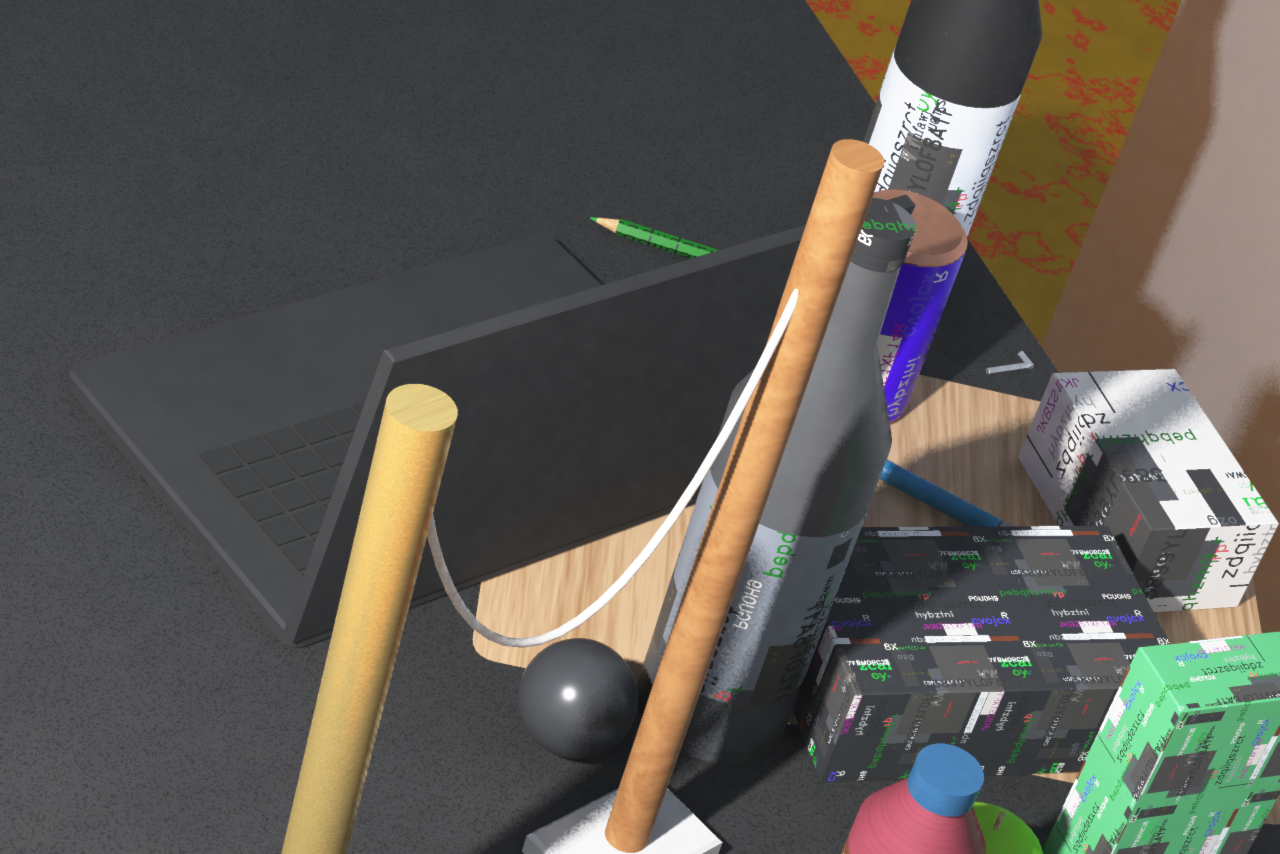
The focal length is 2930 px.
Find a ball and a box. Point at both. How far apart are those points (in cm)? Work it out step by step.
Ball: at (577, 698), depth ≈ 135.1 cm
Box: at (1150, 483), depth ≈ 155.1 cm
Offset across the image ≈ 31.4 cm
Depth offset = 155.1 - 135.1 = 20.0 cm
Straight-line distance = sqrt(offset across the image^2 + depth offset^2) = sqrt(31.4^2 + 20.0^2) = 37.2 cm
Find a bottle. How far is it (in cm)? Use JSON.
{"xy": [796, 518], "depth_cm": 130.9}
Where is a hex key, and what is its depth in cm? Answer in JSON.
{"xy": [1013, 366], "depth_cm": 170.8}
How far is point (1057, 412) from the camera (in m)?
1.605
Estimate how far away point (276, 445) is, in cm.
148.9
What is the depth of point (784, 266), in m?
1.411
